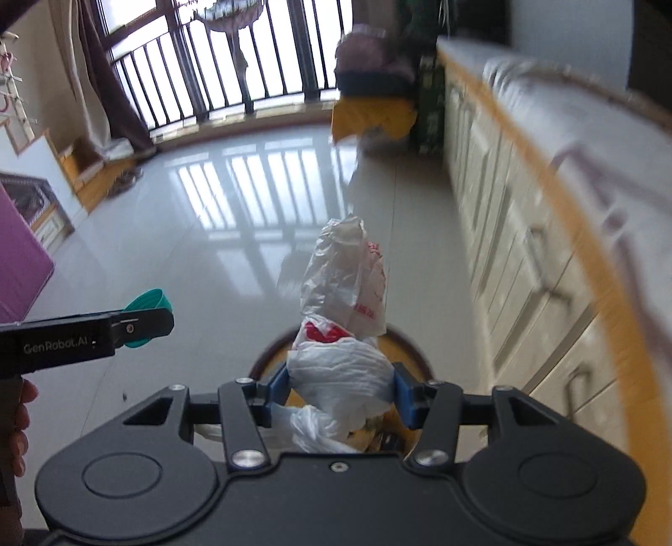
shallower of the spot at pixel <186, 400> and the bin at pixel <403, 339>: spot at pixel <186, 400>
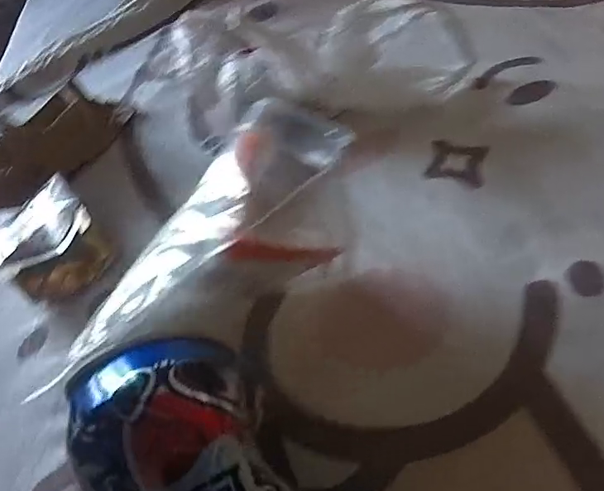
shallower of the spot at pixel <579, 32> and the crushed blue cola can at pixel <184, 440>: crushed blue cola can at pixel <184, 440>
